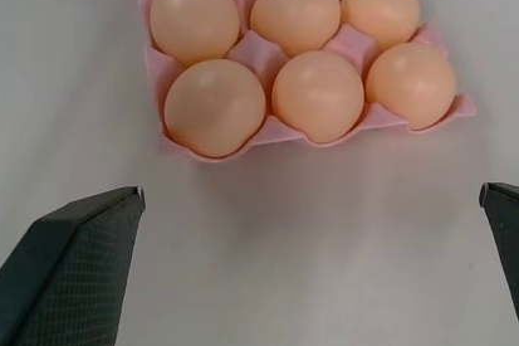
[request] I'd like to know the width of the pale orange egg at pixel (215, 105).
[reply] approximately 3.6cm
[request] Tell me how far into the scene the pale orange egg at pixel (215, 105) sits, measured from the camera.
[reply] approximately 18.3cm
